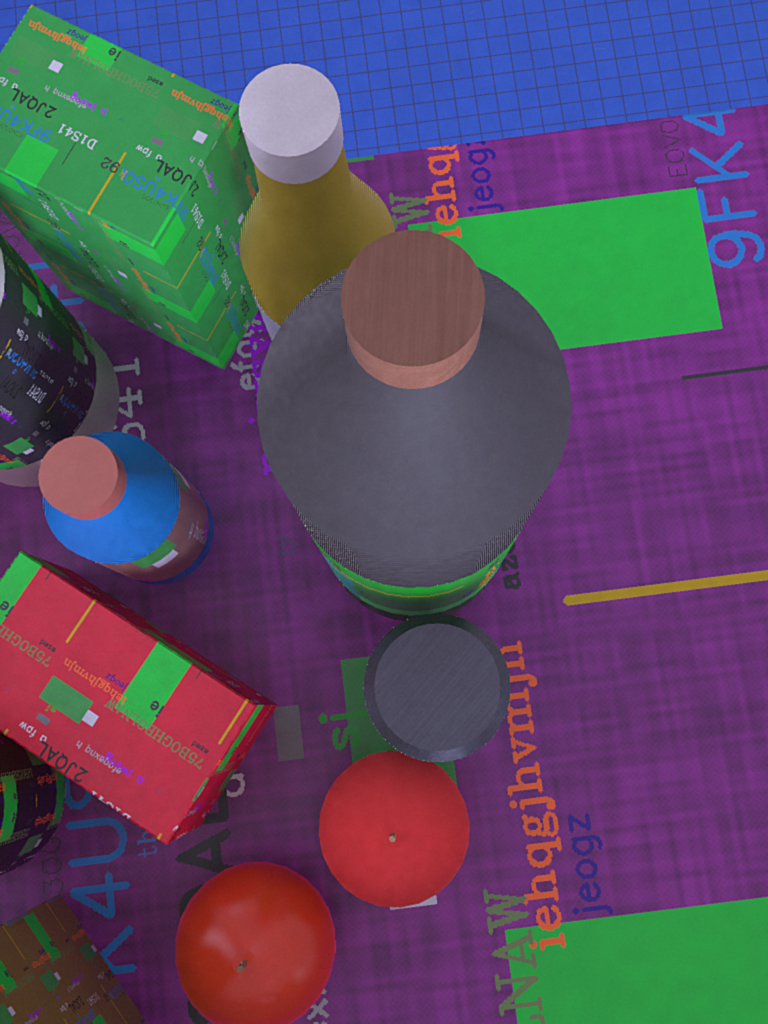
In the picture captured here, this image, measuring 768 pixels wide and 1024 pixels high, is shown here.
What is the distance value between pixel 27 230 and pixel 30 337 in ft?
0.27

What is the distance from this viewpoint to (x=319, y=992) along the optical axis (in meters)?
0.46

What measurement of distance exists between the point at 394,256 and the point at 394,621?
1.035ft

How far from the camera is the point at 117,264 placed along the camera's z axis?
17.79 inches

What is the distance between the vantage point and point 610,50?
1367mm

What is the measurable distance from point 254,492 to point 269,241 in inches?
7.08

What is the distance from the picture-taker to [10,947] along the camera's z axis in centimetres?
42.6

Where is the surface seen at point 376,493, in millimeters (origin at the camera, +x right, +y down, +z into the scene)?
(-2, -5, 273)

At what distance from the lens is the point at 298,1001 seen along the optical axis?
443 mm

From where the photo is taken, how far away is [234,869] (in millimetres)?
467

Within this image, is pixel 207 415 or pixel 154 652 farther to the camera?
pixel 207 415

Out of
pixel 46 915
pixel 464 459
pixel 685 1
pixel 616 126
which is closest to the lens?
pixel 464 459

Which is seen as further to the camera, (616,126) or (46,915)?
(616,126)

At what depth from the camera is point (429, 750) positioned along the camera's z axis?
0.38 meters

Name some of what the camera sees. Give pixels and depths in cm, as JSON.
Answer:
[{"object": "bottle", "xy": [125, 507], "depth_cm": 42.1}]

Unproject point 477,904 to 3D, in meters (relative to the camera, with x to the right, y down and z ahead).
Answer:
(0.043, 0.182, 0.498)

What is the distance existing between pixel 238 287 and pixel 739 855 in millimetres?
353

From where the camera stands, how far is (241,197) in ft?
1.50
